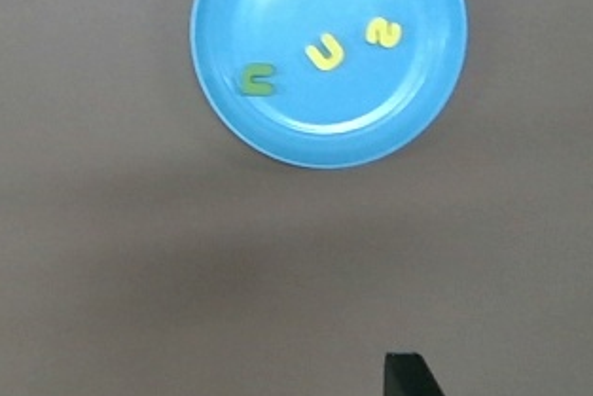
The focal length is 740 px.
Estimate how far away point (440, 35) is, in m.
0.54
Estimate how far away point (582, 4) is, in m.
0.54
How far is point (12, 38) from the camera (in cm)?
55.8
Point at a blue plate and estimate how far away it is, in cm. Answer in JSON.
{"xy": [330, 12], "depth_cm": 54.3}
